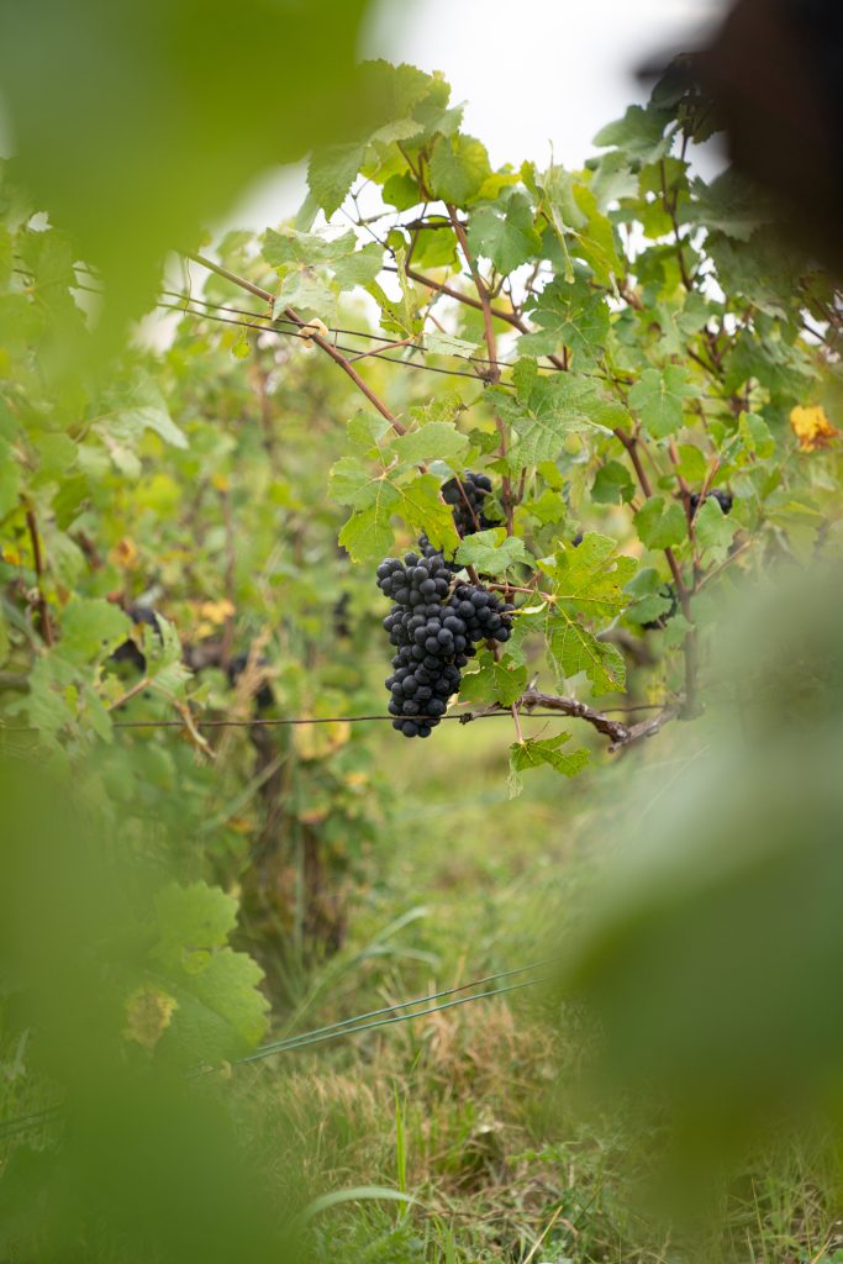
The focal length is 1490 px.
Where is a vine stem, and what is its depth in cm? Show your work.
Position in the image: (490, 352)
Opposite edges: (451, 203), (514, 533)
Size in pixels = sqrt((514 - 451)^2 + (533 - 203)^2) = 336 px
Real size: about 26.3 cm
Depth = focal length * real size / size in pixels = 1490 * 26.3 / 336 = 116.6 cm
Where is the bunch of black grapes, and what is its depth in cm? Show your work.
Position in the image: (432, 636)
Opposite edges: (419, 736), (441, 556)
Size in pixels = sqrt((441 - 419)^2 + (736 - 556)^2) = 181 px
Real size: about 13.3 cm
Depth = focal length * real size / size in pixels = 1490 * 13.3 / 181 = 109.5 cm
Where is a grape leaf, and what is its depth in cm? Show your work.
Position in the image: (206, 973)
Opposite edges: (183, 886), (228, 1057)
Size in pixels = sqrt((228 - 183)^2 + (1057 - 886)^2) = 177 px
Real size: about 13.9 cm
Depth = focal length * real size / size in pixels = 1490 * 13.9 / 177 = 117.0 cm
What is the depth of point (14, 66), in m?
0.463
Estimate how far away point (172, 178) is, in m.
0.470
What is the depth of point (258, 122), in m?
0.472
